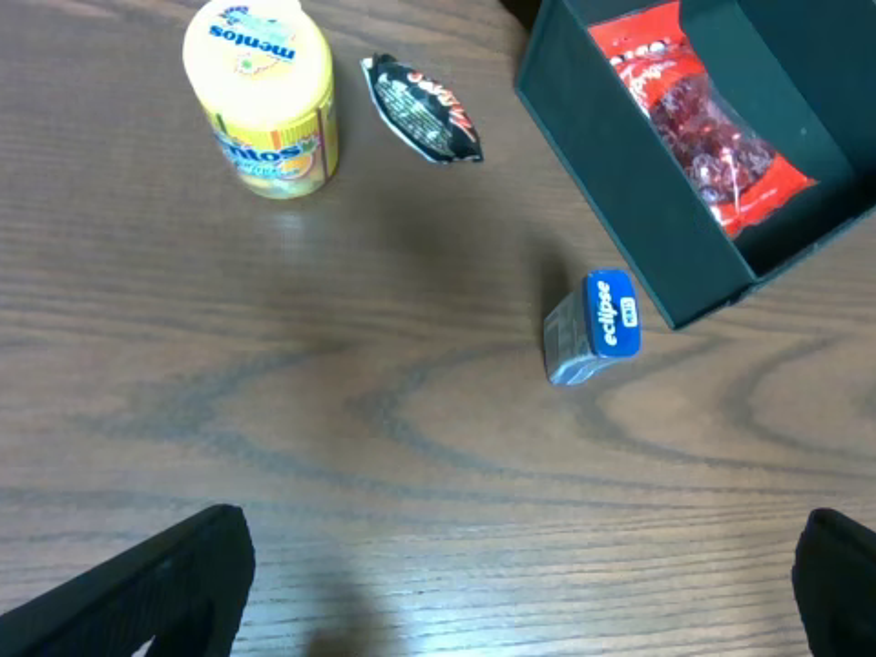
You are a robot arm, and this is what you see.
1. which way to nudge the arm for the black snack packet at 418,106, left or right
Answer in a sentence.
With respect to the fingers, the black snack packet at 418,106 is located on the left.
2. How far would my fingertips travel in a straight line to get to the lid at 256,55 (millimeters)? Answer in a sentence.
Distance from the claw tips to the lid at 256,55 is estimated at 222 millimeters.
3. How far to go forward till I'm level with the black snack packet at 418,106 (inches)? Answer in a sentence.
In the pointing direction, the distance still to close between the jaws and the black snack packet at 418,106 is 11.0 inches.
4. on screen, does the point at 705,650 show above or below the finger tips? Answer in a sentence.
The point at 705,650 appears below the finger tips in the image.
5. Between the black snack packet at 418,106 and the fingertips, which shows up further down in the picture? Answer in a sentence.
The fingertips are further down in the picture.
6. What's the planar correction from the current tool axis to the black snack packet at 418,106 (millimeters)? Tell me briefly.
Shift 56 millimeters to the left and 39 millimeters up.
